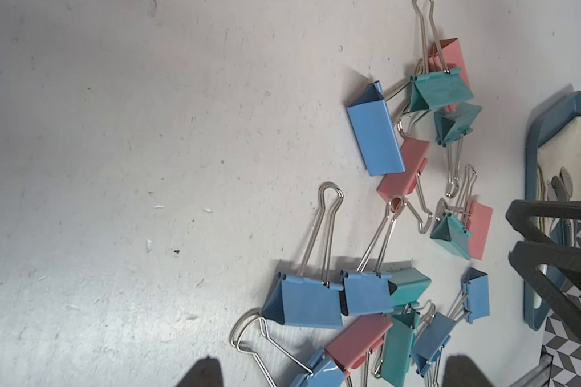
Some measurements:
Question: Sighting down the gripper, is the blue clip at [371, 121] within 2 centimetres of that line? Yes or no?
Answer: No.

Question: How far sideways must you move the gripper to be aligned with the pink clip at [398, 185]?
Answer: 6.3 centimetres right.

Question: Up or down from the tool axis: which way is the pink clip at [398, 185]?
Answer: Down.

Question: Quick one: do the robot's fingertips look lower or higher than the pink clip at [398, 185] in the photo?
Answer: Lower.

